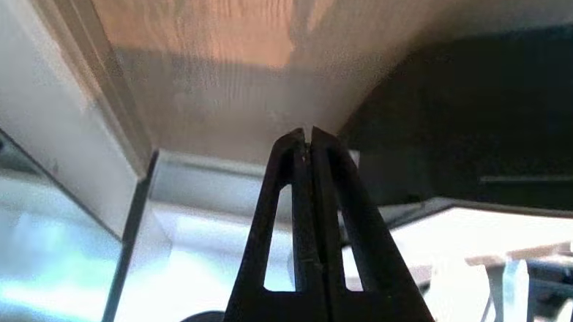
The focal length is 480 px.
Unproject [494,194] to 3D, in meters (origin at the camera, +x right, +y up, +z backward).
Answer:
(0.146, -0.024, -0.342)

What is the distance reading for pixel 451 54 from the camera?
1.499 ft

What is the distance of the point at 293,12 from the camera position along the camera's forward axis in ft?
1.71

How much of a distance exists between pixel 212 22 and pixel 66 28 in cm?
16.0

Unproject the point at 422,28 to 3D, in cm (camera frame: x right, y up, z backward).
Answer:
(14.5, 14.1, -52.2)

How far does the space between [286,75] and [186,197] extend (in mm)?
402

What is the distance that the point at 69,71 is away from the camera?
54.8cm

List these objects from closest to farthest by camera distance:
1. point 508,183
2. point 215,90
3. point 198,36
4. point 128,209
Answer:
point 508,183 → point 198,36 → point 215,90 → point 128,209

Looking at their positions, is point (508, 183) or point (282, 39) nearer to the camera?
point (508, 183)

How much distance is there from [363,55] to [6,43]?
37.9cm

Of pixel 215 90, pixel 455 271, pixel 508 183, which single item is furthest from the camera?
pixel 215 90

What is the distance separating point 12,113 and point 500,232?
457 mm

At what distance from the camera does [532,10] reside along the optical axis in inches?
18.83

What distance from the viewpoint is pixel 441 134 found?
400mm

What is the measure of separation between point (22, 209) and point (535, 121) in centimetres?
43.5

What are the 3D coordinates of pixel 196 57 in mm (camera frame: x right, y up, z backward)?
(-120, 136, -627)

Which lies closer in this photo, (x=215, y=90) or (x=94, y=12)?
(x=94, y=12)

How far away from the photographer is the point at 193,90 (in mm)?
706

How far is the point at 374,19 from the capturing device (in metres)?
0.52

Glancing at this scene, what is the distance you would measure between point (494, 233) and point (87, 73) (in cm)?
49.1

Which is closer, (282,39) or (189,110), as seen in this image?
(282,39)

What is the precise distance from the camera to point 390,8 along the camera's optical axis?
1.641 feet

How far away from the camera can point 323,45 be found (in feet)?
1.86
